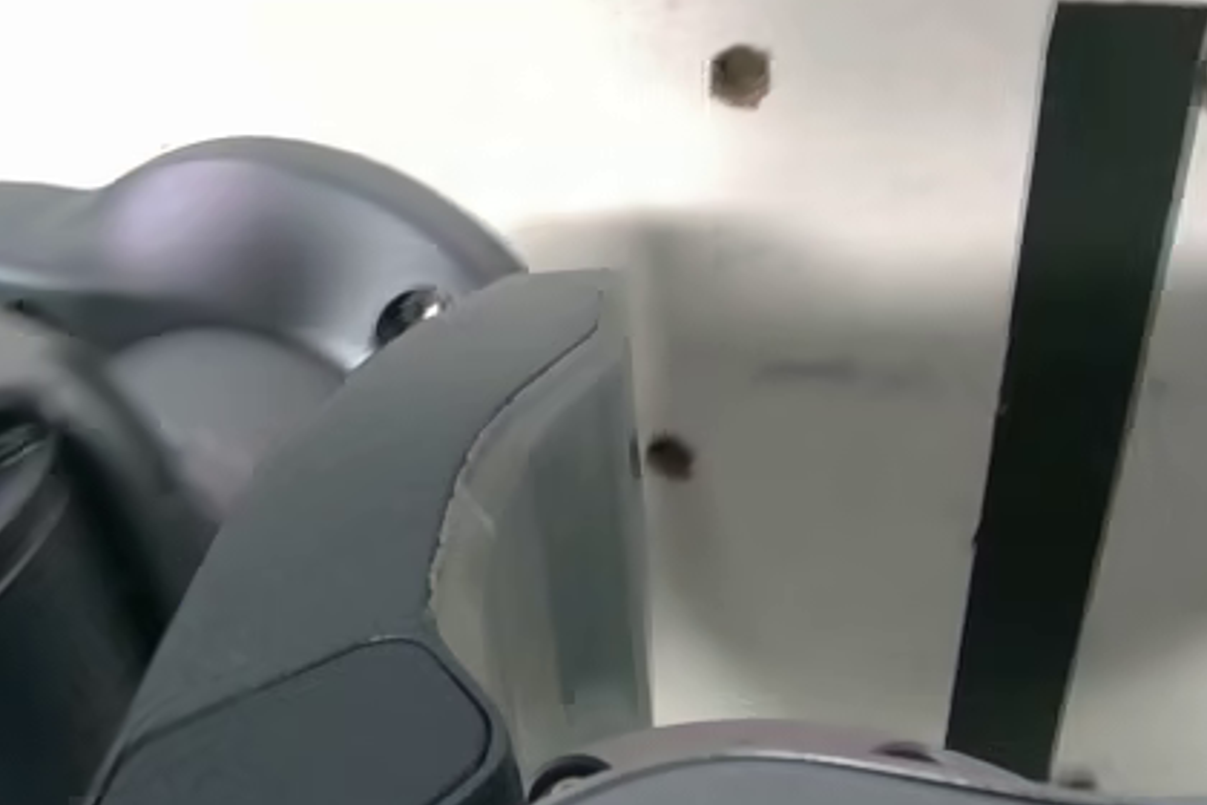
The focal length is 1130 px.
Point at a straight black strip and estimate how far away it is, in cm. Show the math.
Position in the image: (1093, 352)
Opposite edges: (1004, 366), (1136, 394)
Span in pixels = √((1136 - 1004)² + (394 - 366)²) = 135 px
True span ≈ 2.0 cm
Depth = focal length × true span / span in pixels = 1130 × 2.0 / 135 = 16.7 cm
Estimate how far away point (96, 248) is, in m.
0.173
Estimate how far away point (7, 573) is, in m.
0.097
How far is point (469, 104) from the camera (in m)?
0.169
